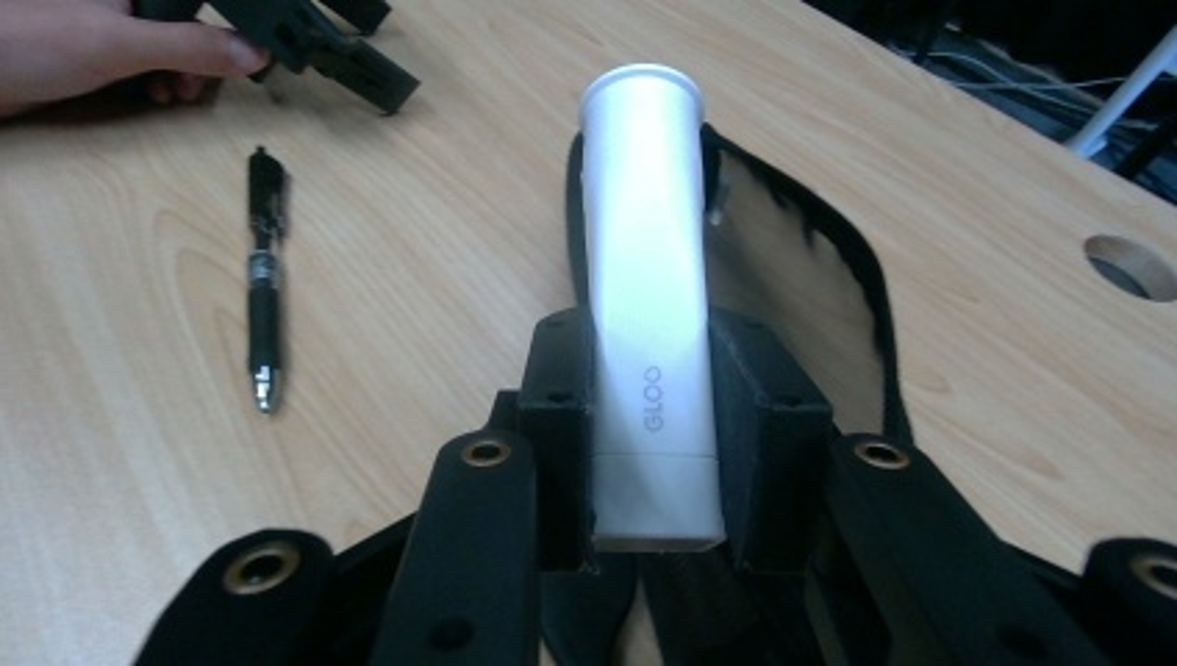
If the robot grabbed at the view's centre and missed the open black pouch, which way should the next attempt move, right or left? Right
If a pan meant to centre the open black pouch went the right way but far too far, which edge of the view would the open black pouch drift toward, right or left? Left
